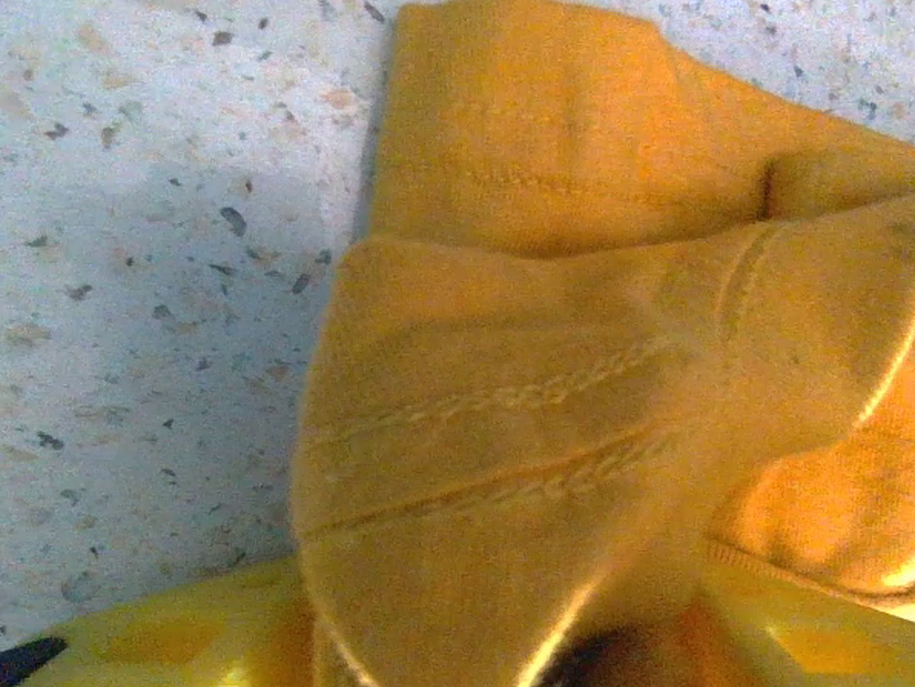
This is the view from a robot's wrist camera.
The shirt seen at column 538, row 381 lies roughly 1.6 in from the fingertips.
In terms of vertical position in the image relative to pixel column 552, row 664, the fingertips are further up.
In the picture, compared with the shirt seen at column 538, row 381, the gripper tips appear lower.
